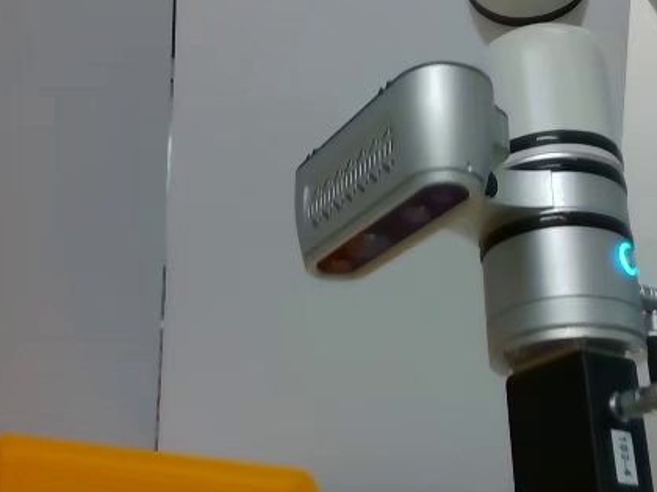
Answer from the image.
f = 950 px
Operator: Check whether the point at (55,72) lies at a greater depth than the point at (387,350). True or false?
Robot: False.
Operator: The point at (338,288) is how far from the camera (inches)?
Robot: 33.3 inches.
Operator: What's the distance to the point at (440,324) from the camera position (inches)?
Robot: 32.8 inches.
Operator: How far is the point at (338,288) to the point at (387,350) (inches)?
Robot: 2.8 inches.
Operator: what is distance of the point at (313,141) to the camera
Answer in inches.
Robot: 33.2 inches.
